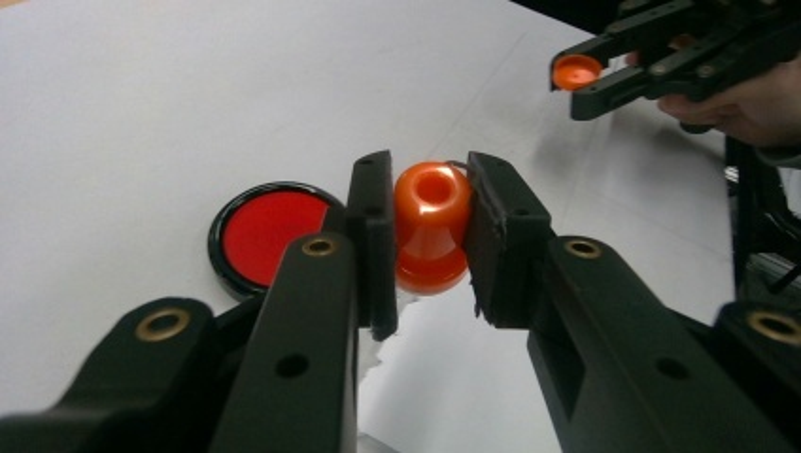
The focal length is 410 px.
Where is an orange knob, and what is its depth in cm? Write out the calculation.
Position in the image: (431, 185)
Edge pixels: (432, 163), (432, 293)
Span in the image = 293 - 163 = 130 px
Physical span ≈ 3.3 cm
Depth = focal length × physical span / span in the image = 410 × 3.3 / 130 = 10.4 cm
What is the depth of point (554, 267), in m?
0.069
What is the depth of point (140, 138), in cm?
22.7
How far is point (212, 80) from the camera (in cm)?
26.9
